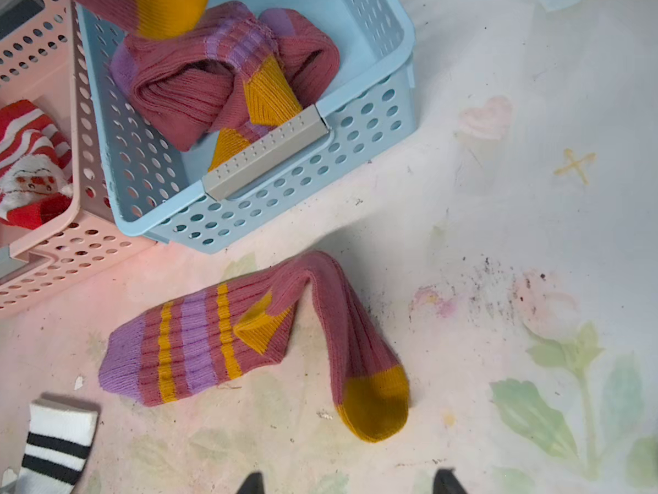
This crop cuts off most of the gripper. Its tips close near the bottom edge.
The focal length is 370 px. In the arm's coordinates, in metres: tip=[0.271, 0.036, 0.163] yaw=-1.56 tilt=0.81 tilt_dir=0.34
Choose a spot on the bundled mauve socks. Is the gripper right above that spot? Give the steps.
Bundled mauve socks: at (206, 86)
Where the gripper would land: (418, 430)
Offset right in the picture ≈ -0.150 m
Offset up in the picture ≈ 0.243 m
Picture right, in the arm's axes = (cos(yaw), sin(yaw)) = (cos(-1.56), sin(-1.56)) = (0.011, -1.000)
Picture up, in the arm's axes = (-sin(yaw), cos(yaw)) = (1.000, 0.011)
Move = offset right * picture right + offset up * picture up = -0.150 * (0.011, -1.000) + 0.243 * (1.000, 0.011) = (0.241, 0.153) m
Target = tip + move = (0.271, 0.036) + (0.241, 0.153) = (0.512, 0.189) m
Length of the move = sqrt(0.241^2 + 0.153^2) = 0.285 m
Lined up (within 0.02 m)? 0.285 >= 0.02, so no
